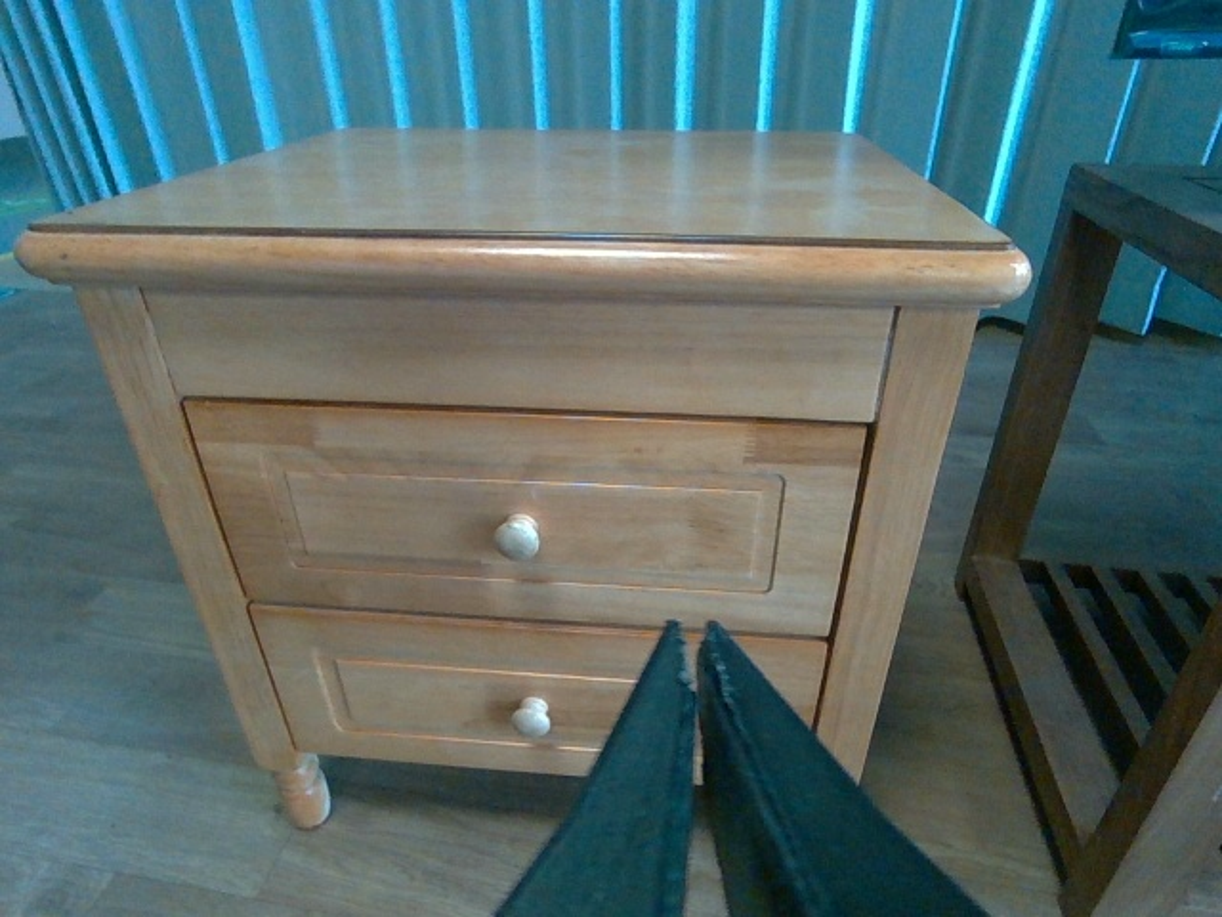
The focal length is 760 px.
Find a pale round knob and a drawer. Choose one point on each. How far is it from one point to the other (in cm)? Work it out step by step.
Pale round knob: pixel (531, 721), depth ≈ 50.3 cm
Drawer: pixel (354, 507), depth ≈ 44.2 cm
Offset across the image ≈ 17.4 cm
Depth offset = 50.3 − 44.2 = 6.1 cm
Distance = √(offset across the image² + depth offset²) = √(17.4² + 6.1²) = 18.4 cm
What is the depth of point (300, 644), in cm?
51.1
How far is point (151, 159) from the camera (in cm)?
169.4
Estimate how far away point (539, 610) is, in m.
0.472
